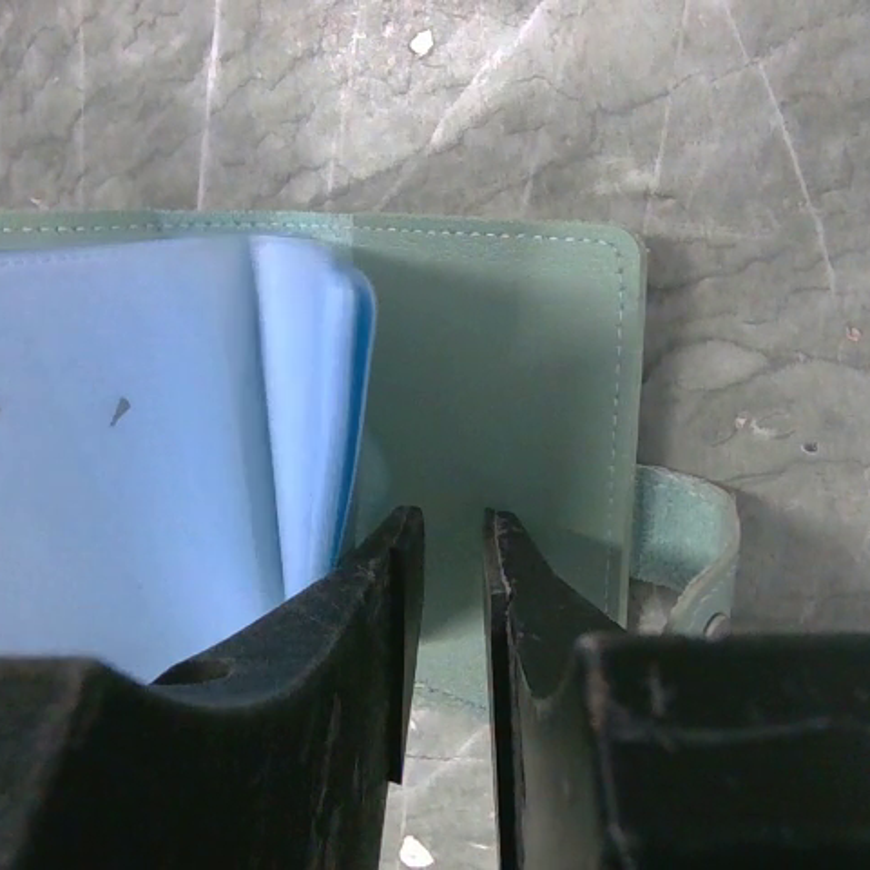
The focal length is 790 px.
Query: Fingertips to the wallet at pixel (504, 379): how far? Use metres. Round it. Use a full sentence.
Result: The separation between the fingertips and the wallet at pixel (504, 379) measures 0.03 m.
